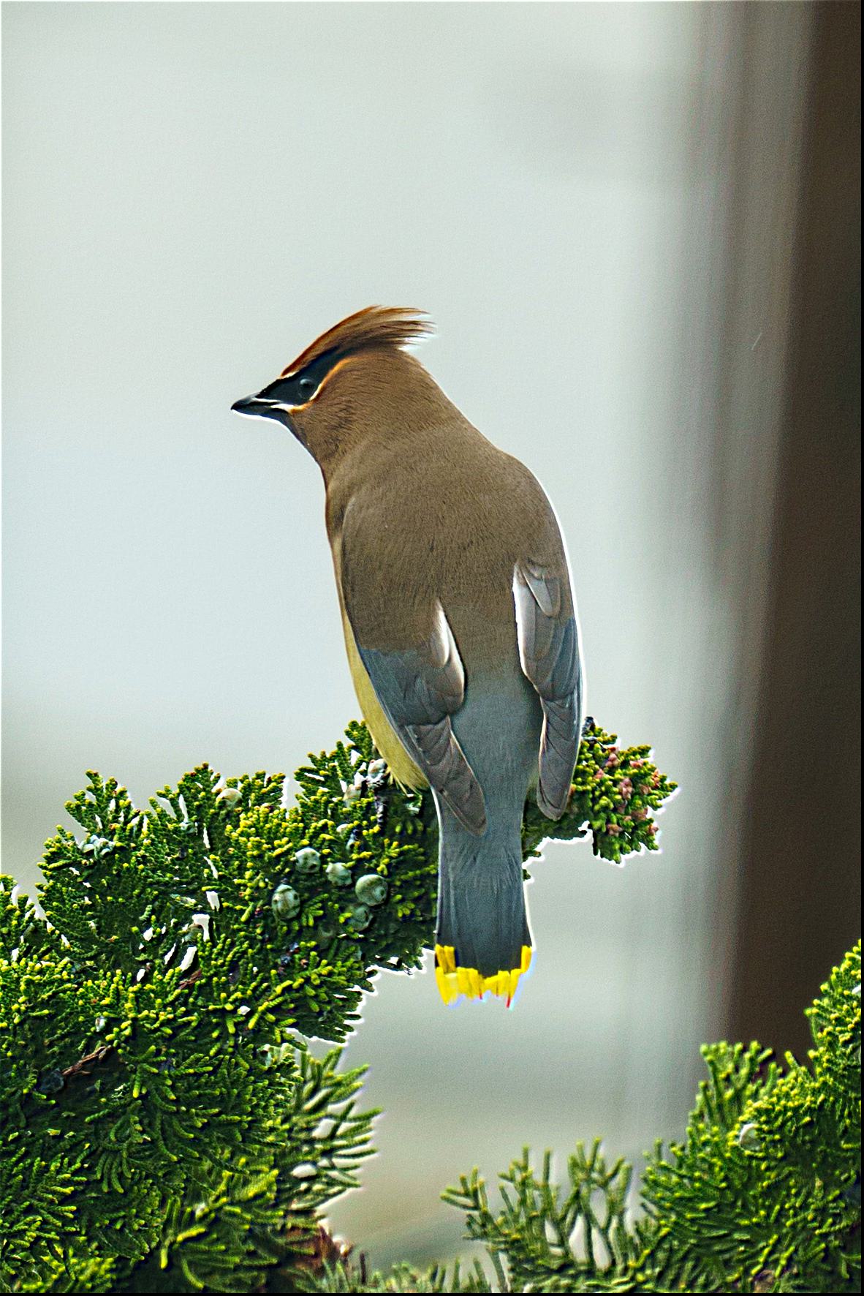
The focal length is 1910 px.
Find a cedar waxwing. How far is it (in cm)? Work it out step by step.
Pixel: (444, 617)
Edge pixels: (372, 306), (512, 995)
Apparent span = √((512 − 372)² + (995 − 306)²) = 703 px
Actual span ≈ 15.3 cm
Depth = focal length × actual span ÷ apparent span = 1910 × 15.3 ÷ 703 = 41.6 cm
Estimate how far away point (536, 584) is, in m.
0.419
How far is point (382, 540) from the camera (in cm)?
41.7
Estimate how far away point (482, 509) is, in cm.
42.1
